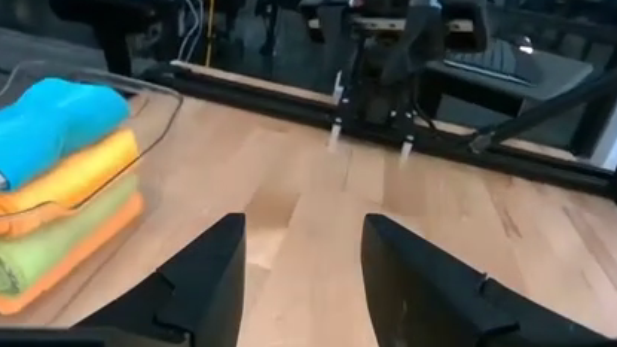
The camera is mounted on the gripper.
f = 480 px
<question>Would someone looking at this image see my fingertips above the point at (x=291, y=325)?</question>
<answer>yes</answer>
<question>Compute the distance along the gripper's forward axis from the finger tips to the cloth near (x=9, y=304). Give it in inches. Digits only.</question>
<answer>6.5</answer>
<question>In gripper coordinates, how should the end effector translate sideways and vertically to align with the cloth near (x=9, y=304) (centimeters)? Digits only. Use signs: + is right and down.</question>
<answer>(-17.8, 14.4)</answer>
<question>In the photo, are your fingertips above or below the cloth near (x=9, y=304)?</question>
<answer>above</answer>
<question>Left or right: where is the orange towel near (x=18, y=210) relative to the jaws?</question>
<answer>left</answer>
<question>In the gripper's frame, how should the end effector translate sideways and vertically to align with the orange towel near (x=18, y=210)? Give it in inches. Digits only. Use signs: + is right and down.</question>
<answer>(-6.5, 3.2)</answer>
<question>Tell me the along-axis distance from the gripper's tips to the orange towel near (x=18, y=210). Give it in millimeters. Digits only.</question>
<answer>177</answer>
